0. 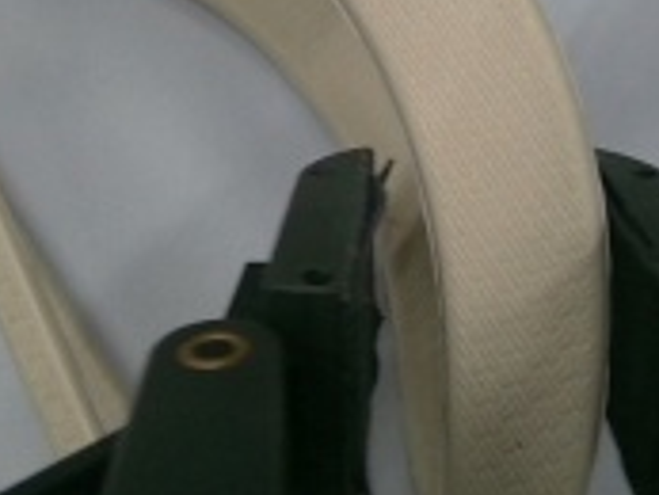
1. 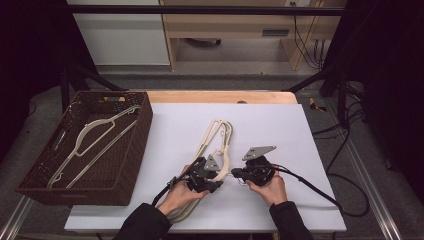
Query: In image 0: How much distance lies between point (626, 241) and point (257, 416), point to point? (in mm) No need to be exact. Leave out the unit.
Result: 38
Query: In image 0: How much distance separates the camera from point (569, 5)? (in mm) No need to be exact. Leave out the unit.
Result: 133
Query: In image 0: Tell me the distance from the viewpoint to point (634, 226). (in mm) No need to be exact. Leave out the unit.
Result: 78
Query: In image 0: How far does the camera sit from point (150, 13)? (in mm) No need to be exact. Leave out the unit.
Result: 138
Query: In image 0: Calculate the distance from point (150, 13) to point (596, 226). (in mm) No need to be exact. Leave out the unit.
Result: 89
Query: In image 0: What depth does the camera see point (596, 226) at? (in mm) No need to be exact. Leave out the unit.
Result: 78
